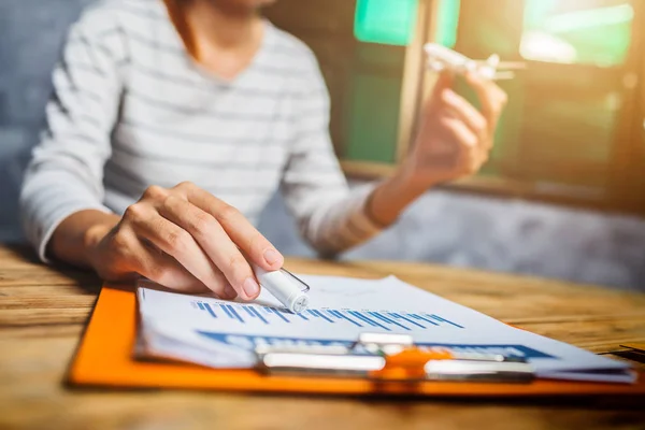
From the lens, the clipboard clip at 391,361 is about 14in away.
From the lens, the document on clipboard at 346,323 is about 17in away.
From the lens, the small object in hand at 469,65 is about 28in away.
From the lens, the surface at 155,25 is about 34in away.
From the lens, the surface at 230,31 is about 36in away.
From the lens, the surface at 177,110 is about 34in away.
